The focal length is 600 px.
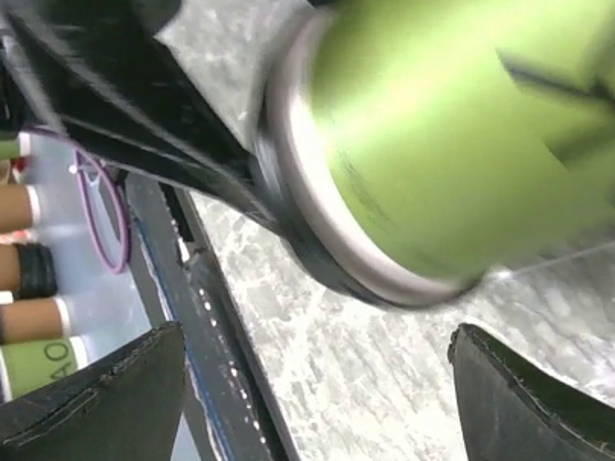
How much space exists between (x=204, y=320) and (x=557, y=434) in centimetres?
36.8

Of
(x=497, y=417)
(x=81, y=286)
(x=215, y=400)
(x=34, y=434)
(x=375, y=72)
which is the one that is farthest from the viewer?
(x=81, y=286)

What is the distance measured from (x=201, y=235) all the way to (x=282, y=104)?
0.302 m

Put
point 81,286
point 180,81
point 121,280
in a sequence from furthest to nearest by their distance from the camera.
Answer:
point 81,286, point 121,280, point 180,81

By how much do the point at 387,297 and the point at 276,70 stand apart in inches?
2.41

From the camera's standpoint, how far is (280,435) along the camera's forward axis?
0.356 metres

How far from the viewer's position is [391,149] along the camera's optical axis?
0.409 feet

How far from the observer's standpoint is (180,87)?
5.88 inches

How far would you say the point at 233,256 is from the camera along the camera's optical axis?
1.238ft

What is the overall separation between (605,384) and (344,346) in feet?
0.442

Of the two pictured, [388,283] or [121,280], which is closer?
[388,283]

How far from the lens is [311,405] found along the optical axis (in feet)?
1.056

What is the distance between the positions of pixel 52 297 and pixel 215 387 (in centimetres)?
51.5

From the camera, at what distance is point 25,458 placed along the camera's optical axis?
0.076 m

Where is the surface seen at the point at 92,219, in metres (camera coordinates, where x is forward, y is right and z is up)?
(0.637, -0.224, 0.010)

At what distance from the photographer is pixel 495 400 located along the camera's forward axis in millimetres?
106

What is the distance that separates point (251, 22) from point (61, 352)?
0.598 m

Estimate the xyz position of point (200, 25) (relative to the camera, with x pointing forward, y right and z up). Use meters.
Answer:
(0.372, -0.064, 0.124)

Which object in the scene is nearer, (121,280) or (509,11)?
(509,11)

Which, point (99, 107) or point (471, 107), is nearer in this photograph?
point (471, 107)

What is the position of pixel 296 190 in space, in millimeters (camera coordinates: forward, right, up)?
(142, -3, 9)

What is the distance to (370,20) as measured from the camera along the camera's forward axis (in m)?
0.129

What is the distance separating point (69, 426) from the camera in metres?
0.087
